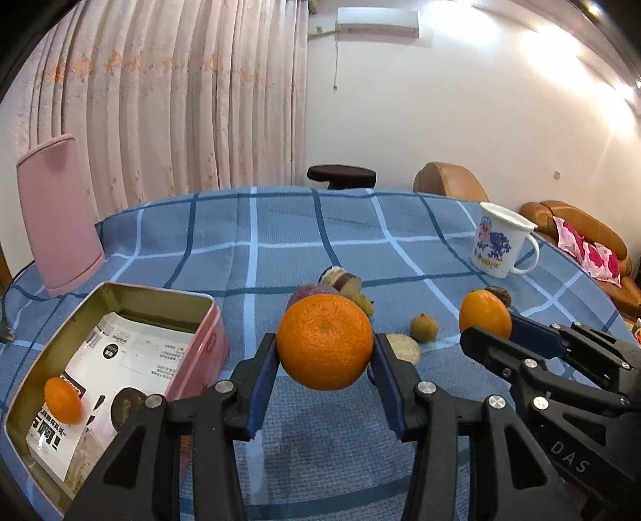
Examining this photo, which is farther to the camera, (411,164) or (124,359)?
(411,164)

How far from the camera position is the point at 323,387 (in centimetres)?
10.1

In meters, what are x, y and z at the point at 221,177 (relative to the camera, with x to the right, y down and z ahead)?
(-0.637, -0.622, 1.373)

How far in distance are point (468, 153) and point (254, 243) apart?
258.6 cm

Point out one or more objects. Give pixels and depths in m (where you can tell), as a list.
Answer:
- round cracker-like disc [405, 348]: 0.166 m
- pink tin box [208, 316]: 0.156 m
- pink container [60, 216]
- dark brown fruit [126, 405]

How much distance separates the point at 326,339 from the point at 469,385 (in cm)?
15.1

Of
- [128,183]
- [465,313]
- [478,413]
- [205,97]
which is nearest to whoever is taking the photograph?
[478,413]

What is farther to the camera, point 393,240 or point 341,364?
point 393,240

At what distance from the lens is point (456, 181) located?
1199mm

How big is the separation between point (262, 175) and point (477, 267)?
6.145 feet

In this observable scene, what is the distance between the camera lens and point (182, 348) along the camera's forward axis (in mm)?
179

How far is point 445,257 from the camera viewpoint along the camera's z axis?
1.156ft

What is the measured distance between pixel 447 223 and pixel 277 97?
200.3 cm

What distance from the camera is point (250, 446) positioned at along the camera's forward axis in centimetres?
12.2

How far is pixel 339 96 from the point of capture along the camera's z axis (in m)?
2.031

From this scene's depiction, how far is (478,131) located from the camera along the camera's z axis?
71.30 inches

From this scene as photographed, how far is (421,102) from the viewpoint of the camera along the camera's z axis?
6.081 feet

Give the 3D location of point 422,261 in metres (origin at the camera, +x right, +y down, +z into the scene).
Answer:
(0.144, -0.022, 0.334)
